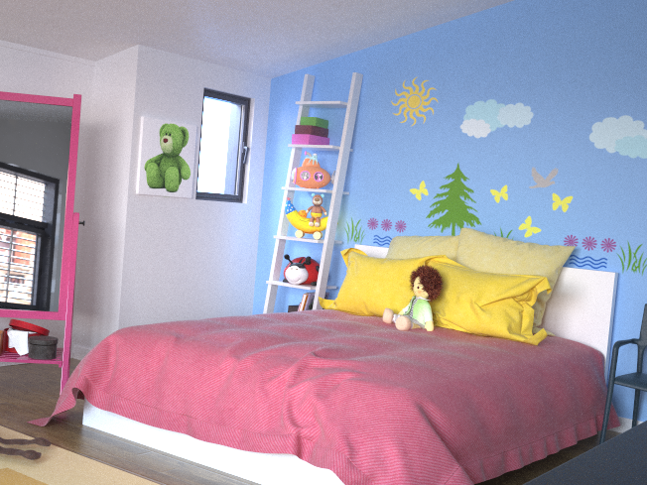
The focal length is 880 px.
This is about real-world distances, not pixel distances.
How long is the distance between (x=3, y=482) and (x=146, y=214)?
7.76 feet

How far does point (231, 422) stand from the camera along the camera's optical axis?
3.15 metres

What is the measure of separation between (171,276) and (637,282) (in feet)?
8.52

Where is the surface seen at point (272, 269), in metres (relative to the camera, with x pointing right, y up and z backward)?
(-0.32, -0.17, -5.50)

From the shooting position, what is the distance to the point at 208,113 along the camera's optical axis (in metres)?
5.49

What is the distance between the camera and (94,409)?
145 inches

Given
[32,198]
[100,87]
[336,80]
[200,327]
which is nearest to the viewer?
[200,327]

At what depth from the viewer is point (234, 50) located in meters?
5.19

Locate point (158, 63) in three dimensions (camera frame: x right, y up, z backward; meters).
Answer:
(-0.95, 1.03, -5.02)

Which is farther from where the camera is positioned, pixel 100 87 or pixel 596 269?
pixel 100 87

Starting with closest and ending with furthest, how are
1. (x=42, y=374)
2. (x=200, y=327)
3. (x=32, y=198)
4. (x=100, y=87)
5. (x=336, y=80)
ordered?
(x=200, y=327) < (x=32, y=198) < (x=42, y=374) < (x=100, y=87) < (x=336, y=80)

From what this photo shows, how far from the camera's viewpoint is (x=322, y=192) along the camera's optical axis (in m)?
5.58

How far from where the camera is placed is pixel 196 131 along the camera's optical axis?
17.5 ft

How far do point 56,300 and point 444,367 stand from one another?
6.67 ft

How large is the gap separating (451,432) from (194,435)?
0.94 m

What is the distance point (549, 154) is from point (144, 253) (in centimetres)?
232

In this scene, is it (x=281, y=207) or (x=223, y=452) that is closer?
(x=223, y=452)

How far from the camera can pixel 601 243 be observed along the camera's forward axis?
182 inches

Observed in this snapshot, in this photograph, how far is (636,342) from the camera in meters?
4.42

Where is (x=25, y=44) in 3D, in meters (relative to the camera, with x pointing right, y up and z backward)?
(-1.61, 1.07, -4.65)

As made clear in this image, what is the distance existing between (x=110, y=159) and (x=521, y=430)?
279cm

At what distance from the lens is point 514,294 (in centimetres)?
420

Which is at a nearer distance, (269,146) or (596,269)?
(596,269)
